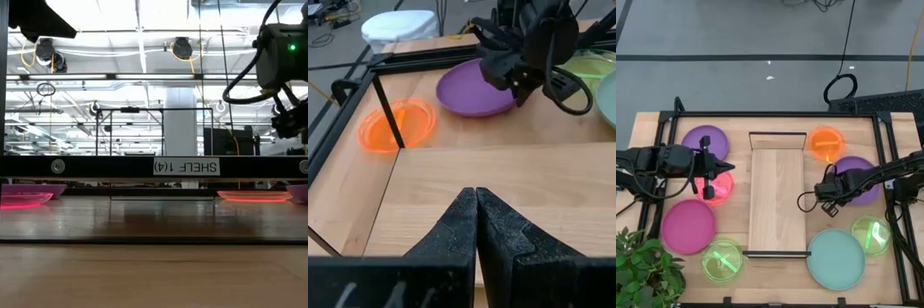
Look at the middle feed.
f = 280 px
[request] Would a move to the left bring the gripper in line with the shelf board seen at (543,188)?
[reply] no
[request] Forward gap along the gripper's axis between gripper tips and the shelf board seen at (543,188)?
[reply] 215 millimetres
